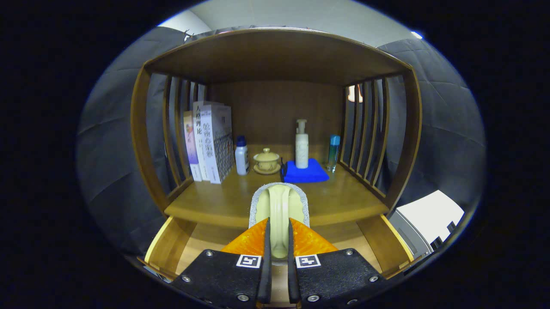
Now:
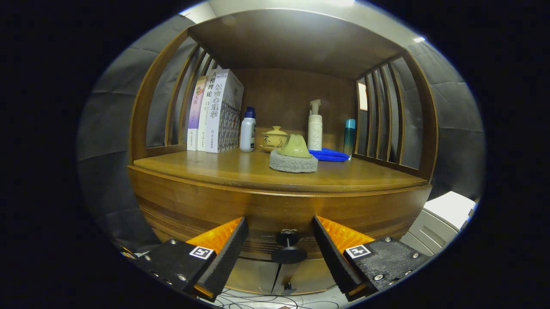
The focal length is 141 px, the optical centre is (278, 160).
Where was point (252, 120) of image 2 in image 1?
[244, 148]
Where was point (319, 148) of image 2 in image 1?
[306, 165]
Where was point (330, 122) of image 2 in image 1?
[317, 132]
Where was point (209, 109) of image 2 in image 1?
[204, 147]
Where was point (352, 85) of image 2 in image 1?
[341, 91]
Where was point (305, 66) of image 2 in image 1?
[290, 77]
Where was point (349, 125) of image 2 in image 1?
[334, 142]
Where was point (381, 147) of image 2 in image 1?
[361, 163]
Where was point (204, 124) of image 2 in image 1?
[203, 159]
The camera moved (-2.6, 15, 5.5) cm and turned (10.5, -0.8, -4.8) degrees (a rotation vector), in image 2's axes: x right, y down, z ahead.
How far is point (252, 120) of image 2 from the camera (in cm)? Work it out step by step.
Match in image 1: (244, 148)
Lens distortion: too large to triangulate
Depth ~ 35.8 cm
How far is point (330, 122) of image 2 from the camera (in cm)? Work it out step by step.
Match in image 1: (317, 132)
Lens distortion: too large to triangulate
Depth ~ 47.6 cm
